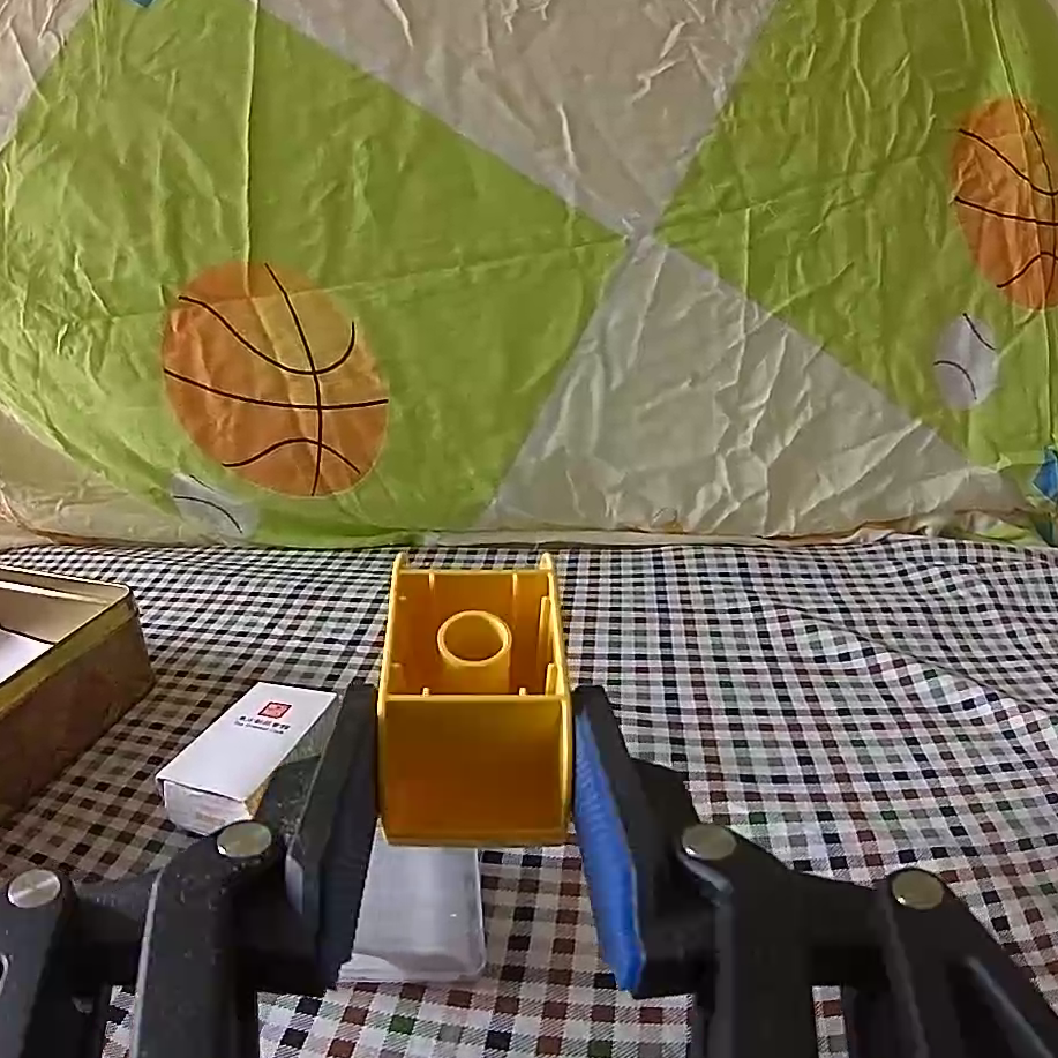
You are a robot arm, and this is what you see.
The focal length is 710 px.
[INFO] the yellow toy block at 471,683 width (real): 30 mm
